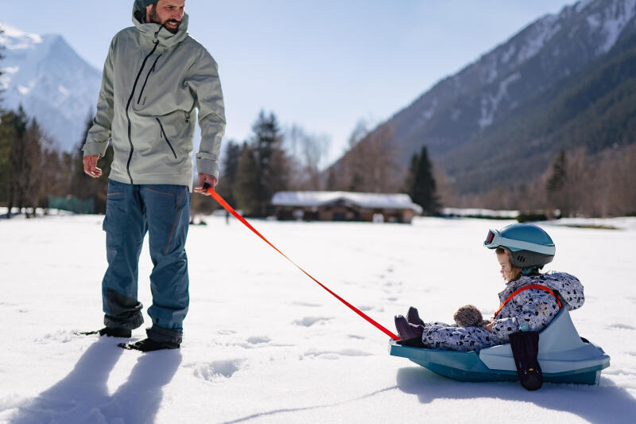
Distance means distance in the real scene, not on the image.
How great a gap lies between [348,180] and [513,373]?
1972 inches

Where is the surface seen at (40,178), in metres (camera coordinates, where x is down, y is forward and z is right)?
(-2.11, 25.73, -17.57)

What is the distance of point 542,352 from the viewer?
6.06 feet

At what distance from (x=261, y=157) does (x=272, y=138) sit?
2576 mm

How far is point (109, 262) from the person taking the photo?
7.79 feet

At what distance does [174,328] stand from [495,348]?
1.64 m

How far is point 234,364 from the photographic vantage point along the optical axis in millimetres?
2068

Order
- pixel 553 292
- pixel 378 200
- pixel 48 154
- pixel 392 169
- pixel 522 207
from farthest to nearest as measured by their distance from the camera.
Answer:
pixel 522 207 → pixel 392 169 → pixel 378 200 → pixel 48 154 → pixel 553 292

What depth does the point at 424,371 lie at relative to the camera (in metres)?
2.05

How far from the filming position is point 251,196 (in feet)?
145

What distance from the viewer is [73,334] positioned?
2350 millimetres

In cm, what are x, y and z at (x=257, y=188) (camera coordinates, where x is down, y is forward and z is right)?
(-259, 4422, -652)

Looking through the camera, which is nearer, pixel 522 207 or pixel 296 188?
pixel 296 188

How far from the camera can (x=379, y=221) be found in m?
40.7

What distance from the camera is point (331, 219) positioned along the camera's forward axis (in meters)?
40.7

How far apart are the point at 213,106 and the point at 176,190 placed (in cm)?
52

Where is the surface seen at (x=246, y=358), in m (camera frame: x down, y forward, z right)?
(0.77, 2.15, -0.38)

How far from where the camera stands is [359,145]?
49000mm

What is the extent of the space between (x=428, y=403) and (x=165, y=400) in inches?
41.1

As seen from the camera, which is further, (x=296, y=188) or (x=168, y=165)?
(x=296, y=188)

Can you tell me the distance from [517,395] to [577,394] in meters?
0.28

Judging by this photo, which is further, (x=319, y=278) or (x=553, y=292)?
(x=319, y=278)

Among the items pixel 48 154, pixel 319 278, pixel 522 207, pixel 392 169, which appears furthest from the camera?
pixel 522 207
